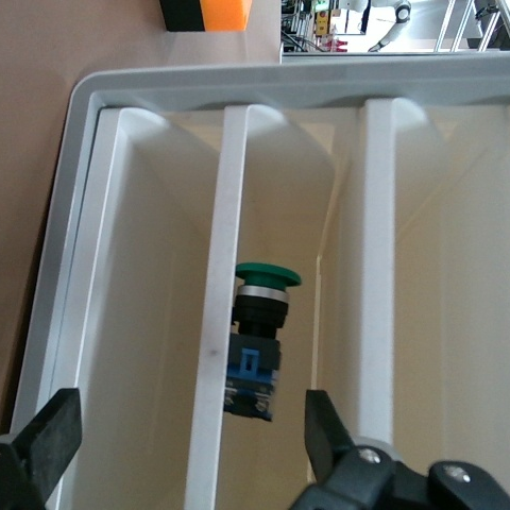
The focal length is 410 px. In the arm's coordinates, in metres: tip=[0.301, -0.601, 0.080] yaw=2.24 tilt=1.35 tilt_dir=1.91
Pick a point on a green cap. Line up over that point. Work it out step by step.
Green cap: pixel (261, 275)
Going straight down, the gripper lands at: (31, 388)
Gap right in the image: about 0.074 m
Gap up in the image: about 0.028 m
Image right, in the arm's axes = (cos(yaw), sin(yaw)) = (cos(2.24), sin(2.24)) = (-0.620, 0.784)
Image up, in the arm's axes = (-sin(yaw), cos(yaw)) = (-0.784, -0.620)
Move = gap right * image right + gap up * image up = 0.074 * (-0.620, 0.784) + 0.028 * (-0.784, -0.620) = (-0.068, 0.041) m
New position = tip + move = (0.301, -0.601) + (-0.068, 0.041) = (0.233, -0.560) m
Length of the move = sqrt((-0.068)^2 + 0.041^2) = 0.079 m
Lined up before the move (within 0.02 m)? 0.079 >= 0.02, so no
